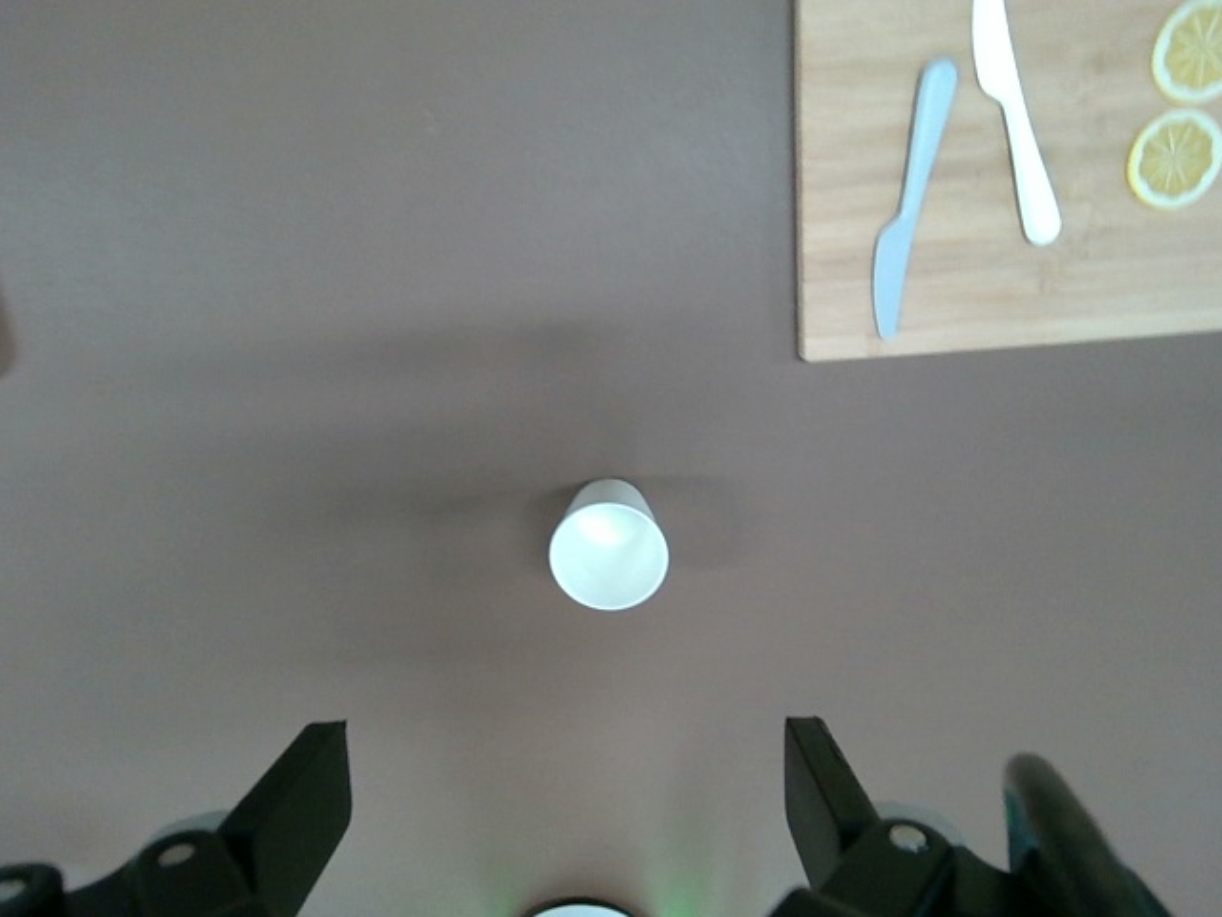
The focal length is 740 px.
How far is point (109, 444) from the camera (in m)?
0.547
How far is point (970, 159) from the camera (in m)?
0.483
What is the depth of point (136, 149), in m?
0.488
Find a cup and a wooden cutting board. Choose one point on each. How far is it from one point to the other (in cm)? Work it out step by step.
Cup: at (608, 553), depth ≈ 50.2 cm
Wooden cutting board: at (1131, 268), depth ≈ 50.4 cm
Offset across the image ≈ 40.9 cm
Depth offset = 50.4 − 50.2 = 0.2 cm
Distance = √(offset across the image² + depth offset²) = √(40.9² + 0.2²) = 40.9 cm
